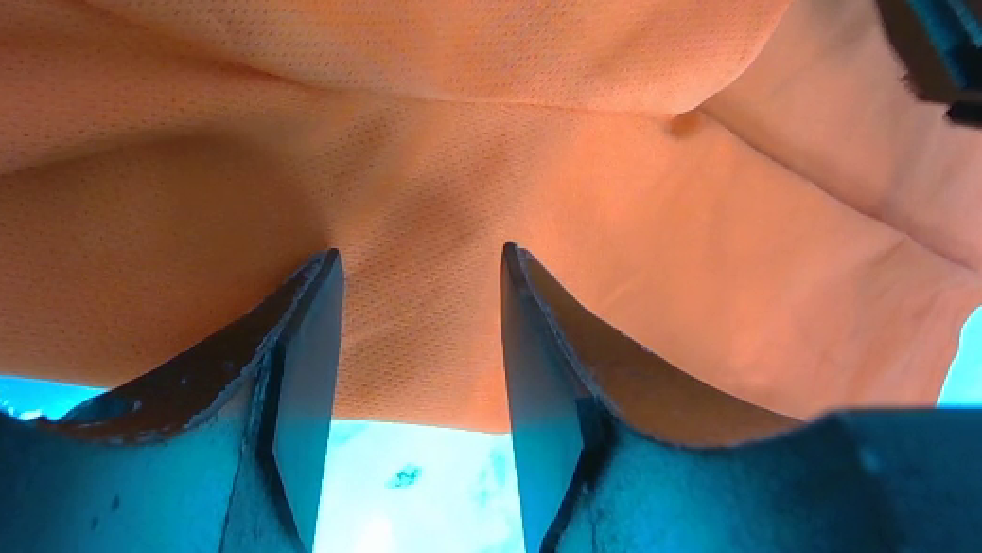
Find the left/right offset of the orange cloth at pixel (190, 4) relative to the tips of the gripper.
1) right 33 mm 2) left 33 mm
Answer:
2
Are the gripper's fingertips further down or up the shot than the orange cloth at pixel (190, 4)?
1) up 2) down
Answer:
2
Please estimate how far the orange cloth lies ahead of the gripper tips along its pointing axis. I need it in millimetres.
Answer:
9 mm
